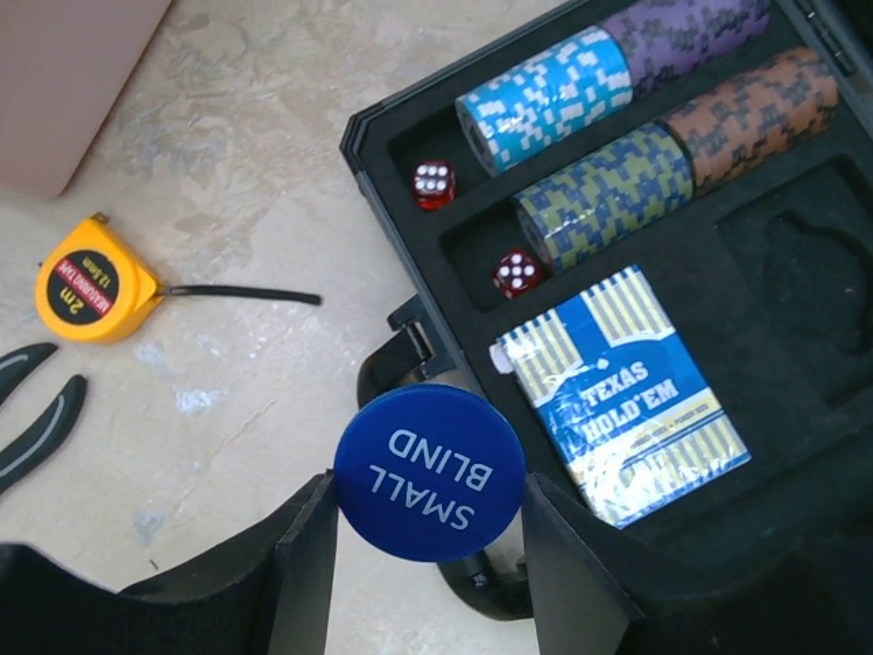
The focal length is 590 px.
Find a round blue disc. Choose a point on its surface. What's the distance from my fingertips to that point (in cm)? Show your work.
Where the fingertips would meet: at (432, 481), depth ≈ 14.6 cm
Round blue disc: at (428, 456), depth ≈ 14.4 cm
Forward = object depth − fingertip depth = 14.4 − 14.6 = -0.2 cm
Right of the fingertips ≈ -0.1 cm
Down from the fingertips ≈ -0.6 cm
Total distance = √(forward² + right² + down²) = √((-0.2)² + (-0.1)² + (-0.6)²) = 0.6 cm
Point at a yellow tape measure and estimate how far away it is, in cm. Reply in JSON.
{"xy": [100, 292], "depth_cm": 30.5}
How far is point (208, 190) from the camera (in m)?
0.33
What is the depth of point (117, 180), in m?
0.33
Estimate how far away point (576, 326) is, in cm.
24.3
